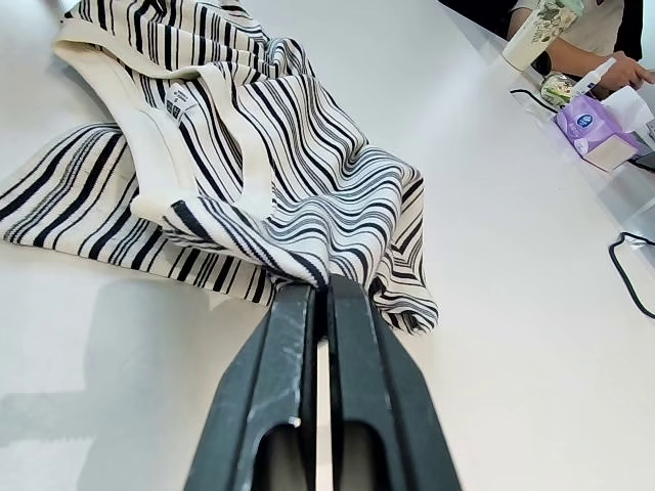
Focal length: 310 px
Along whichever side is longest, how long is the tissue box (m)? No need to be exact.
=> 0.15 metres
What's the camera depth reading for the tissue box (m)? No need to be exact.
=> 0.56 metres
